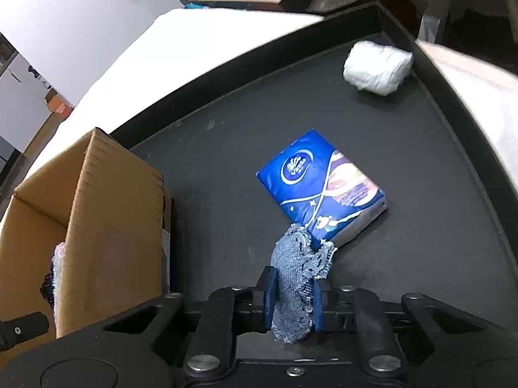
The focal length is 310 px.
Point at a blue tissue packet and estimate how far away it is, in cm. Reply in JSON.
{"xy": [322, 191], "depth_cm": 17.1}
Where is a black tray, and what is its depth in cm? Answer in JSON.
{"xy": [455, 238], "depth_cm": 15.3}
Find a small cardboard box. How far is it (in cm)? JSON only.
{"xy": [97, 198], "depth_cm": 15.4}
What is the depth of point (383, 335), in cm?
6.7
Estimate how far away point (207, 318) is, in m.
0.075
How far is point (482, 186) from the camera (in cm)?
15.8
